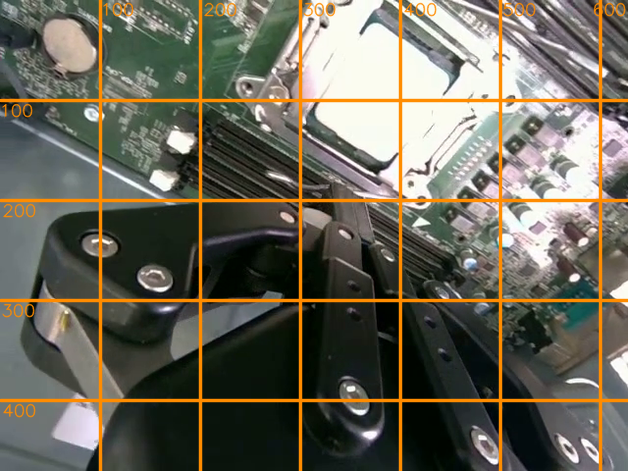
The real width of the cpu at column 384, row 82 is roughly 1.7 in.
